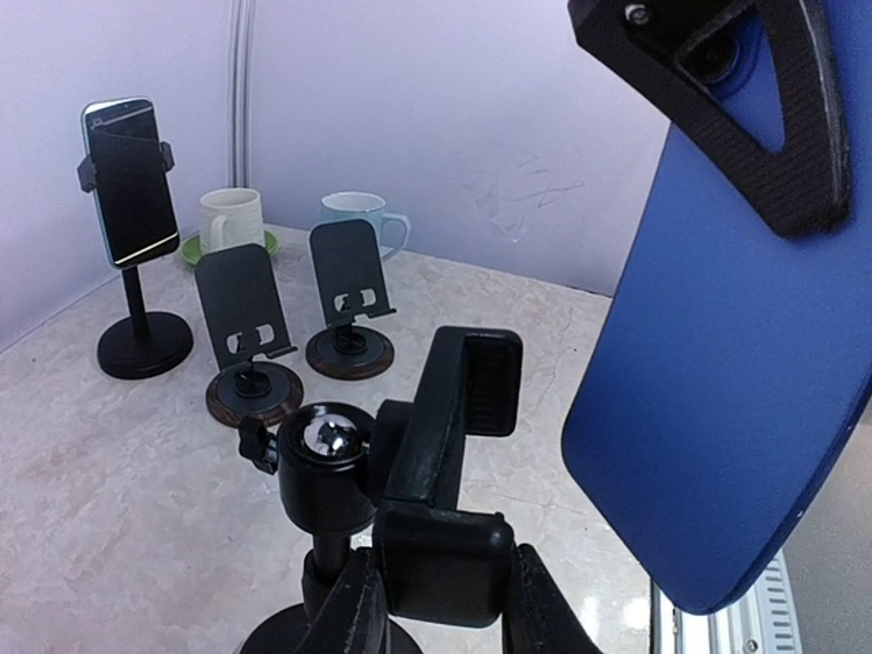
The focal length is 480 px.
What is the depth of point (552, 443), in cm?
42.3
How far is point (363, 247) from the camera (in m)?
0.462
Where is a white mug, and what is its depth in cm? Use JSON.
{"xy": [232, 211], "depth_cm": 60.9}
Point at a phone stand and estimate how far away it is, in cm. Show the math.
Position in the image: (349, 353)
Edge pixels: (350, 221), (350, 379)
Apparent size = 379 − 221 = 158 px
Real size ≈ 15.5 cm
Distance from the camera = focal length × real size / apparent size = 480 × 15.5 / 158 = 47.1 cm
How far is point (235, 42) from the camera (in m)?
0.710
